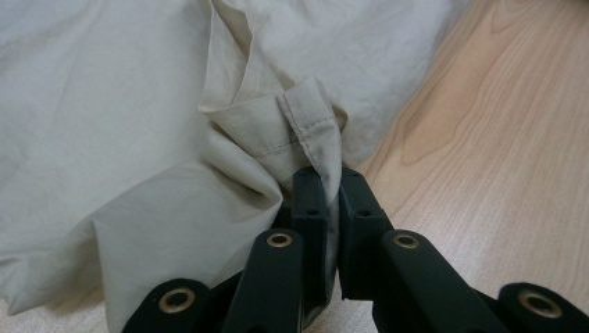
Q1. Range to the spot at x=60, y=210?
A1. 112 mm.

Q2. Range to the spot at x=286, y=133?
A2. 99 mm.

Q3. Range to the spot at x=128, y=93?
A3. 141 mm.

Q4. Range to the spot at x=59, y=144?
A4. 125 mm.

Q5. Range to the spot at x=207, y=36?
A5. 163 mm.

